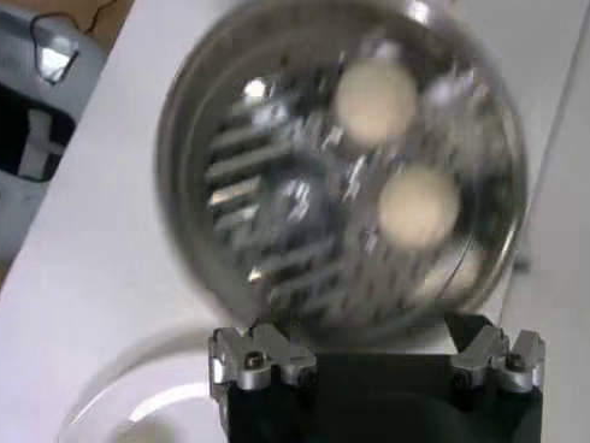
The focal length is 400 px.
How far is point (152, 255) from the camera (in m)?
0.462
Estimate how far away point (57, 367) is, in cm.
43.4
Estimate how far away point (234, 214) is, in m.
0.357
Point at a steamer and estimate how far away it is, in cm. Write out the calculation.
Position in the image: (240, 181)
Endpoints: (157, 172), (526, 172)
Size in pixels = 526 - 157 = 369 px
Real size ≈ 30.1 cm
Depth = focal length × real size / size in pixels = 400 × 30.1 / 369 = 32.6 cm
